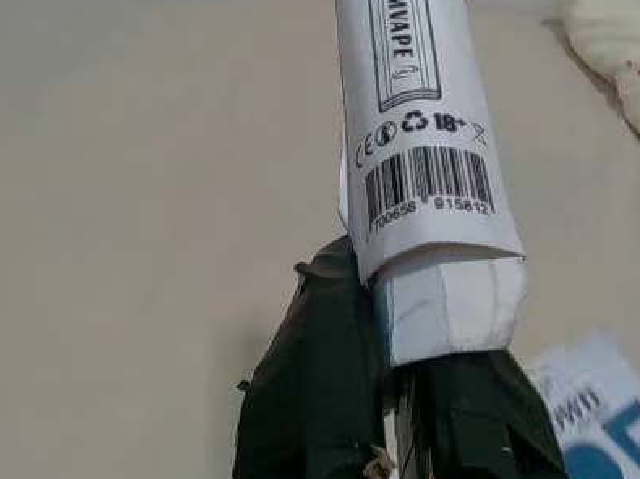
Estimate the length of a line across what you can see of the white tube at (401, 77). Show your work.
Actual size ~ 2.1 cm
Endpoints: (343, 90), (477, 62)
Size in the image = sqrt((477 - 343)**2 + (90 - 62)**2) = 137 px
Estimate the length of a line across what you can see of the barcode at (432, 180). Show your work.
Actual size ~ 1.6 cm
Endpoints: (365, 187), (487, 175)
Size in the image = sqrt((487 - 365)**2 + (187 - 175)**2) = 123 px
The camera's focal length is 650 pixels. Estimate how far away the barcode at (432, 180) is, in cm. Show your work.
Distance from the camera = focal length * actual size / size in the image = 650 * 1.6 / 123 = 8.5 cm
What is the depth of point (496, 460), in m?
0.061
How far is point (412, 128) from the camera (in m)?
0.089
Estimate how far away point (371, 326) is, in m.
0.077
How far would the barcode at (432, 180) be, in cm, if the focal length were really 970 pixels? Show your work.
Distance from the camera = focal length * actual size / size in the image = 970 * 1.6 / 123 = 12.6 cm
